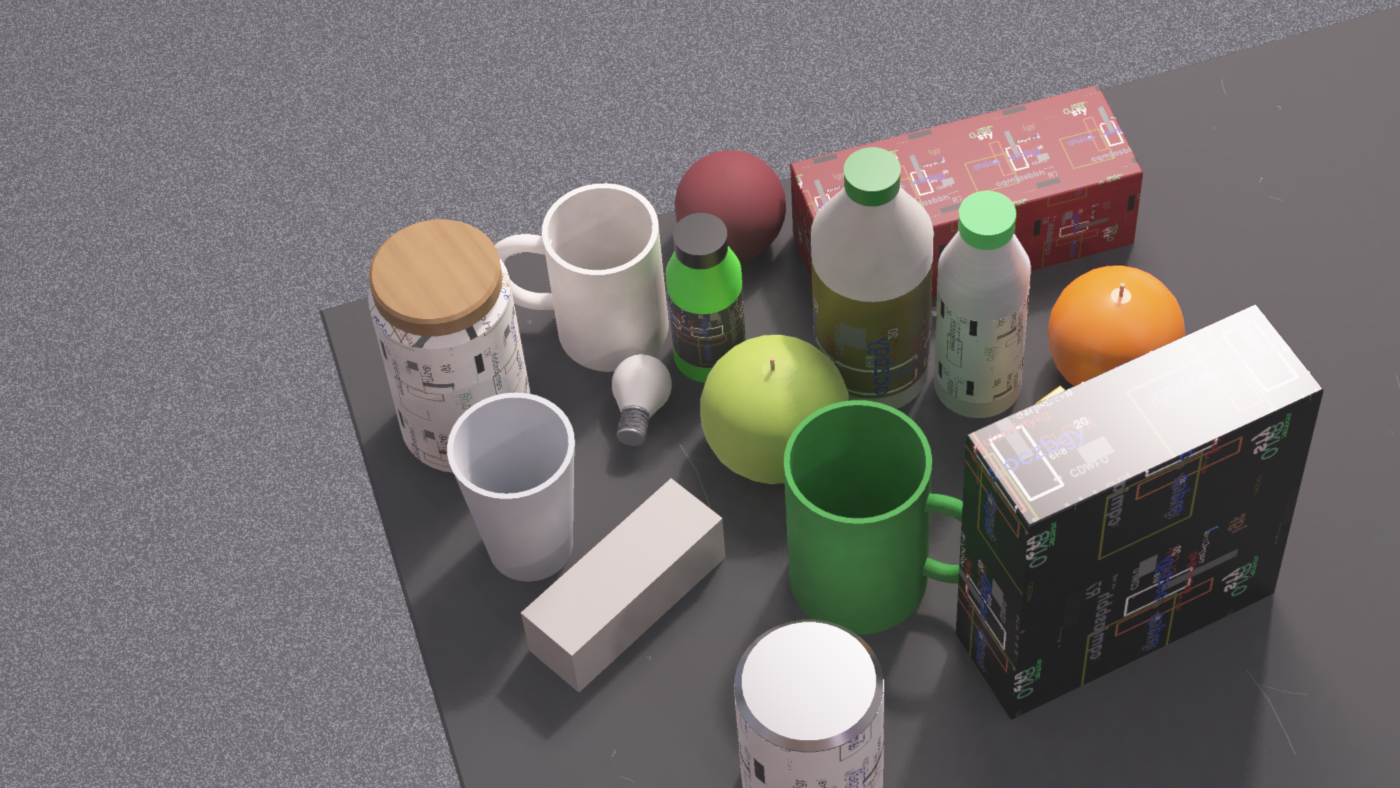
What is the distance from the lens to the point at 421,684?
2.466 meters

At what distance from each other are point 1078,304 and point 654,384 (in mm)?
244

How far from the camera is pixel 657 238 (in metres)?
1.490

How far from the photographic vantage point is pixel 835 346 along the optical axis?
4.860ft

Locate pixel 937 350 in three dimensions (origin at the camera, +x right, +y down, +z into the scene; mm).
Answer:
(135, -25, 1494)

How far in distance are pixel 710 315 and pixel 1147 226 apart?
28.9 centimetres

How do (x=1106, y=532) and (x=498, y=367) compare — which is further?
(x=498, y=367)

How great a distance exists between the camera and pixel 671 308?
4.927 ft

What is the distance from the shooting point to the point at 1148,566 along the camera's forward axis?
1.339 m

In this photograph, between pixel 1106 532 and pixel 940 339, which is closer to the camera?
pixel 1106 532

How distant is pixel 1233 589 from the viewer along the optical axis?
1410 mm

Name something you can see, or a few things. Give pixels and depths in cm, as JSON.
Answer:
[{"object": "bottle", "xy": [981, 310], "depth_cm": 143.2}, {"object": "ball", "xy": [735, 199], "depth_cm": 154.0}]

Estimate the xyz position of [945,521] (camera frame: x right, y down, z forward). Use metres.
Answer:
(0.138, 0.071, 1.477)

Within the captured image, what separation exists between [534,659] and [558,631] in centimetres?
4.5

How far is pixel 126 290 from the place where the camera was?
2754 mm

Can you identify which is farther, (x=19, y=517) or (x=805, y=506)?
(x=19, y=517)

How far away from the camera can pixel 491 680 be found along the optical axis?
1434mm

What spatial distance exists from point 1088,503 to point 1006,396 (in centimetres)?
25.6
